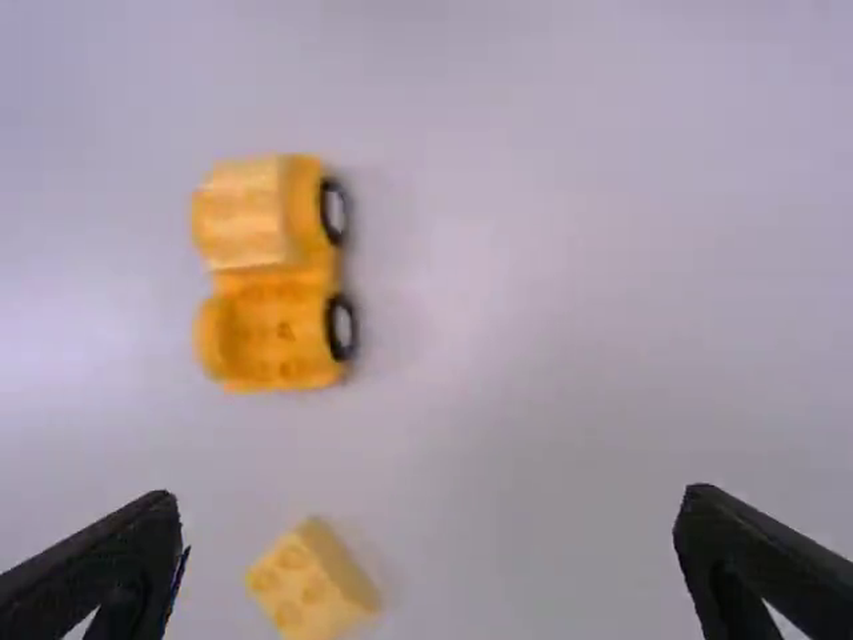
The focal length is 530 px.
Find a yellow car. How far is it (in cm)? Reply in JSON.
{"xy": [271, 216], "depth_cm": 19.4}
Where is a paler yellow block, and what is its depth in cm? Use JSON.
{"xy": [307, 583], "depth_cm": 20.5}
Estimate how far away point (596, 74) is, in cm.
21.1
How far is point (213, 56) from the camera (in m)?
0.25
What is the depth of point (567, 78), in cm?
21.3
